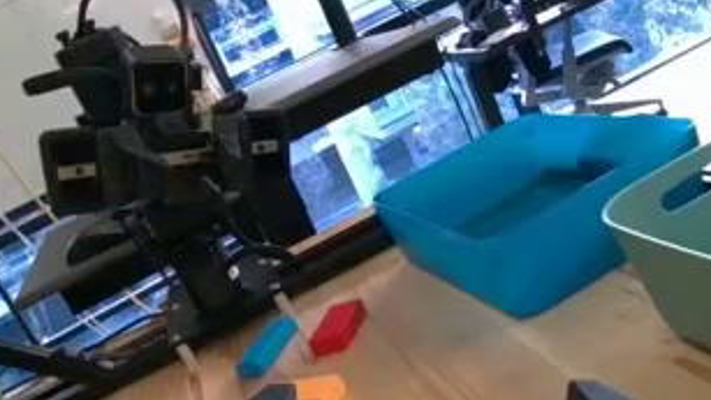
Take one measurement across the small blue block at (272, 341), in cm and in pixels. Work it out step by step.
True size ≈ 6.7 cm
Edge pixels: (242, 378), (290, 322)
Size in pixels = √((290 - 242)² + (378 - 322)²) = 74 px
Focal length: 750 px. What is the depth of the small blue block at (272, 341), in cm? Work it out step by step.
Distance = focal length · true size / size in pixels = 750 · 6.7 / 74 = 67.9 cm
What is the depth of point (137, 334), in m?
0.797
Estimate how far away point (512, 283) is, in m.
0.506
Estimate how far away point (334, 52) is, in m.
1.448
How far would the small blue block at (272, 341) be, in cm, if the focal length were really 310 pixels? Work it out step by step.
Distance = focal length · true size / size in pixels = 310 · 6.7 / 74 = 28.1 cm
